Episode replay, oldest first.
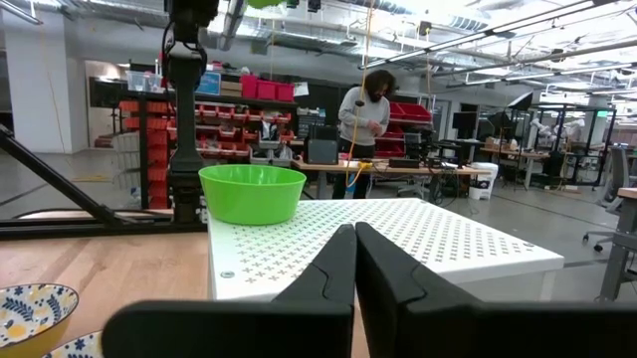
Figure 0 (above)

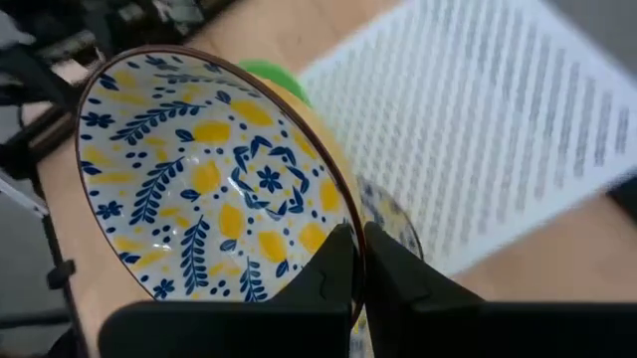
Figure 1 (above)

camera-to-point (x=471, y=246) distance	0.24 m
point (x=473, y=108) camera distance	0.26 m
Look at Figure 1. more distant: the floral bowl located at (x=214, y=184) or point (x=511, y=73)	point (x=511, y=73)
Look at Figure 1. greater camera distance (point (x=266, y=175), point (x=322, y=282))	point (x=266, y=175)
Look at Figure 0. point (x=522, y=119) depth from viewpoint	5.09 m
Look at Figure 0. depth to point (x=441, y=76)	5.25 m
